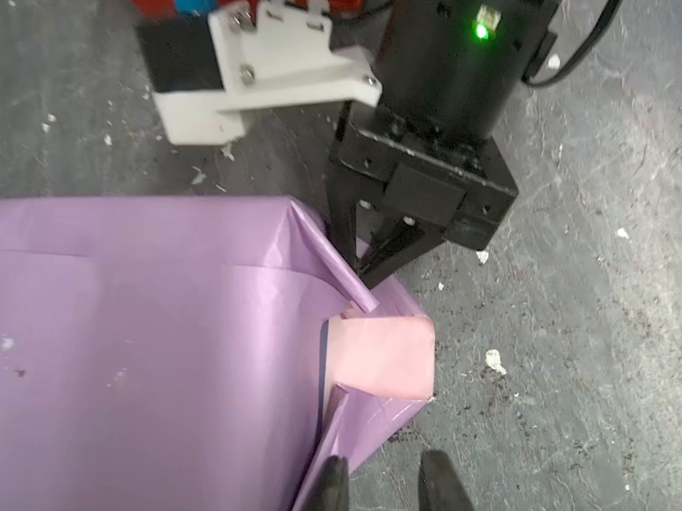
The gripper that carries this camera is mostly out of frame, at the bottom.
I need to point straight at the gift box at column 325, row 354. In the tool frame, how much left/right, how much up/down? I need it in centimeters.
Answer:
2.8 centimeters to the left, 6.2 centimeters down
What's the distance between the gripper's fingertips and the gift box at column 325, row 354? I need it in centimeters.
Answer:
approximately 13.3 centimeters
